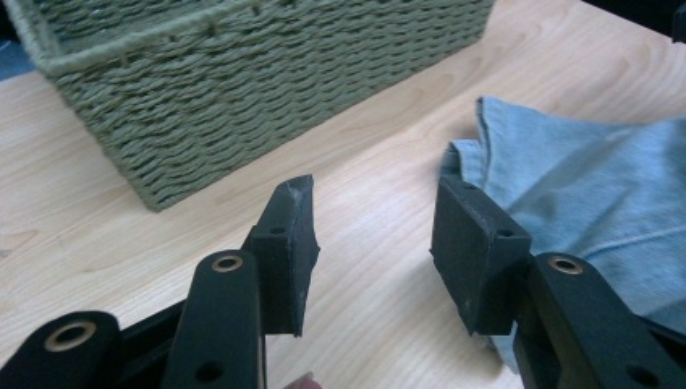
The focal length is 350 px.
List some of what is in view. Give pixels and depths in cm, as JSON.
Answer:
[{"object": "denim", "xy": [583, 179], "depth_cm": 18.5}, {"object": "basket", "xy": [243, 96], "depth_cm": 23.2}]

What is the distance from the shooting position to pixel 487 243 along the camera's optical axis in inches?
3.03

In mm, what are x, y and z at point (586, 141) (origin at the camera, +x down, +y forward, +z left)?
(-43, 279, -195)

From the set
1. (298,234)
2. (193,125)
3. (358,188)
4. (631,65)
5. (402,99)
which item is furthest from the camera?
(631,65)

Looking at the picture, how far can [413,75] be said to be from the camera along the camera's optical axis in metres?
0.354

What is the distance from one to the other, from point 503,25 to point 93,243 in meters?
0.470

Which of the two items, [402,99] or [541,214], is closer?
[541,214]

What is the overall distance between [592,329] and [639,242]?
13.5cm

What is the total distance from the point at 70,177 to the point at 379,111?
25.4 centimetres

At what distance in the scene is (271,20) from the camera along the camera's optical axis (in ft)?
0.688

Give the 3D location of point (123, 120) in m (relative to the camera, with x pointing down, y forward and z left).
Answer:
(-0.041, 0.190, 0.120)

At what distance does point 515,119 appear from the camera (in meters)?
0.272

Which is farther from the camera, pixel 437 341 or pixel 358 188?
pixel 358 188

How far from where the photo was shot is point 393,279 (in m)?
0.225

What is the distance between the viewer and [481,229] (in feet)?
0.263

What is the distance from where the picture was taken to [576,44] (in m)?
0.400

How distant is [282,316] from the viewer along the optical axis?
83 mm

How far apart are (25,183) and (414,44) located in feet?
1.098
